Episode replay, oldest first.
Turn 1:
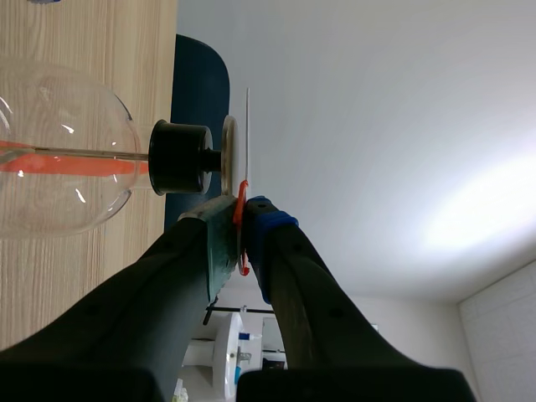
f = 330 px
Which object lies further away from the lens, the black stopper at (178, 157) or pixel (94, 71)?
Pixel (94, 71)
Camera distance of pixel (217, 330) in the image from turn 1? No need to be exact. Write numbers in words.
Two hundred thirty-one centimetres
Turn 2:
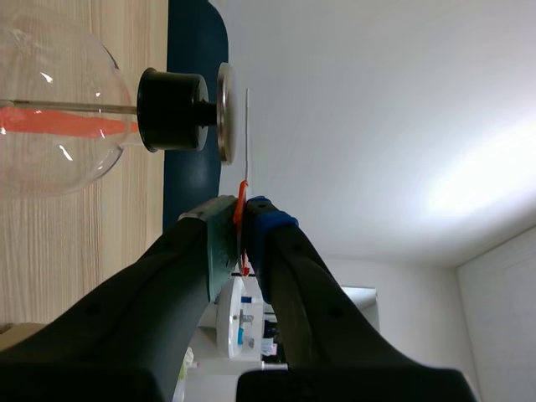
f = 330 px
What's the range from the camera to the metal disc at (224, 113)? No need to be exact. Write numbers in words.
Fourteen centimetres
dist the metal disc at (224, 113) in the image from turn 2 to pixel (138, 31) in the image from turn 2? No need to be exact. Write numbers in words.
Thirty-five centimetres
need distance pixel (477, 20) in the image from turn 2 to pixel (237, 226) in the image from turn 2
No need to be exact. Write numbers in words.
One hundred seven centimetres
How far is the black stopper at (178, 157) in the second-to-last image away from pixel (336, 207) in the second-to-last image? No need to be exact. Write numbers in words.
One hundred forty-four centimetres
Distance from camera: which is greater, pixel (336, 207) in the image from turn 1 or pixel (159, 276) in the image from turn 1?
Pixel (336, 207) in the image from turn 1
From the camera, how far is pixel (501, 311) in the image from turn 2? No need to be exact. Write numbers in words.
Two hundred centimetres
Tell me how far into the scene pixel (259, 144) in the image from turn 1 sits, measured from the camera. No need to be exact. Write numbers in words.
One hundred twenty-six centimetres
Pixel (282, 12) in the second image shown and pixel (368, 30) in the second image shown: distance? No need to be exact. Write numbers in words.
Twenty-five centimetres
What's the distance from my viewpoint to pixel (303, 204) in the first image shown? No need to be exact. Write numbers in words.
One hundred fifty-five centimetres
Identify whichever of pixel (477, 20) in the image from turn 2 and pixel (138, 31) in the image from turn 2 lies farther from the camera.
Pixel (477, 20) in the image from turn 2
